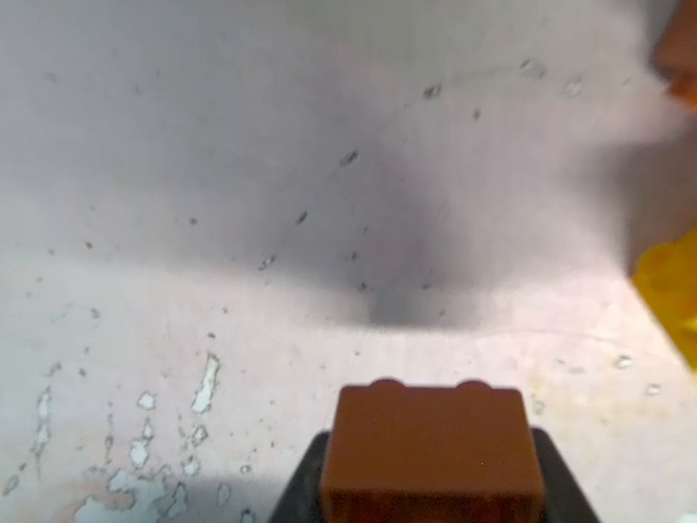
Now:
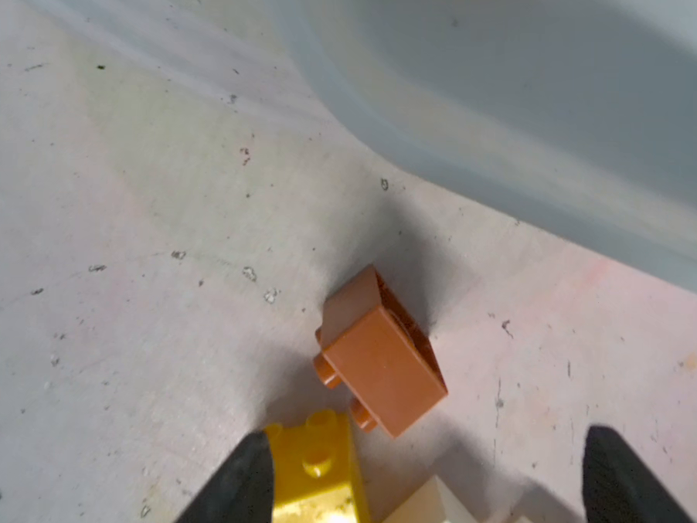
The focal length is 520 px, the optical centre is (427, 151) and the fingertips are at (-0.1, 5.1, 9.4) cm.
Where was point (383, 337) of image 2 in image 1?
out of view
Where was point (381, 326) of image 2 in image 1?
out of view
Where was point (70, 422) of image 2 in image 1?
[411, 344]
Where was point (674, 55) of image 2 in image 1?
out of view
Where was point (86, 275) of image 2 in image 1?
[342, 172]
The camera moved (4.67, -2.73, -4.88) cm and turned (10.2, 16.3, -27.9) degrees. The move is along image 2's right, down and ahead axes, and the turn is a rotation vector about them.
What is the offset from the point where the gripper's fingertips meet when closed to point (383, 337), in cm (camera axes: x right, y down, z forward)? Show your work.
Match in image 1: out of view, so can't triangulate
Depth by eye ≈ 13.7 cm
Right of the camera ≈ -1.1 cm
Down from the camera ≈ 4.5 cm
Offset = (right, down, depth) - fingertips = (-1.1, 4.5, 13.7) - (-0.1, 5.1, 9.4) = (-1.0, -0.6, 4.3) cm
Is that point where the fingertips would close? no
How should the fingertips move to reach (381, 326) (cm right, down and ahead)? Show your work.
Match in image 1: out of view, so can't triangulate
Depth by eye ≈ 13.7 cm
Right of the camera ≈ -1.2 cm
Down from the camera ≈ 4.3 cm
Offset = (right, down, depth) - fingertips = (-1.2, 4.3, 13.7) - (-0.1, 5.1, 9.4) = (-1.1, -0.8, 4.3) cm
Is that point where the fingertips would close? no
